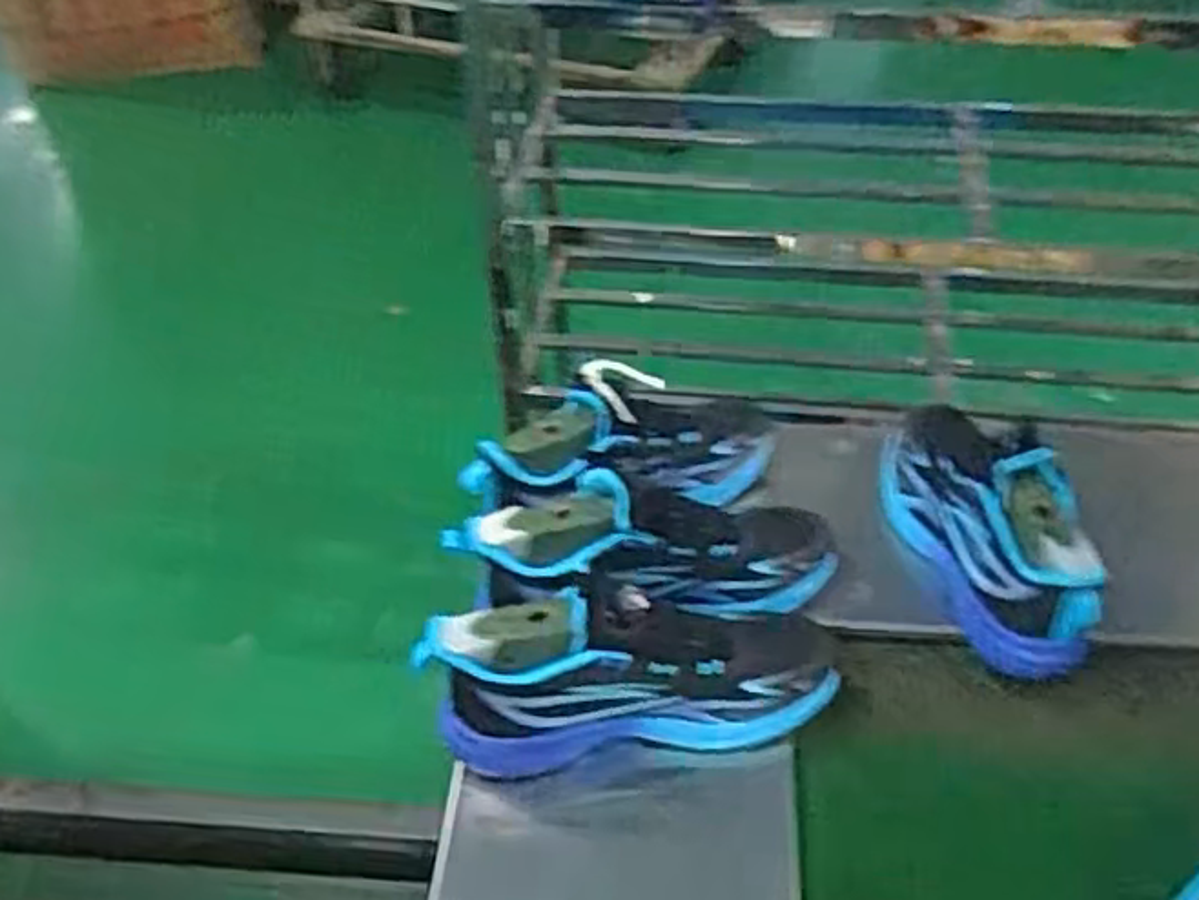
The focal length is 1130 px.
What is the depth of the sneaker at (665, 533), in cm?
86.1
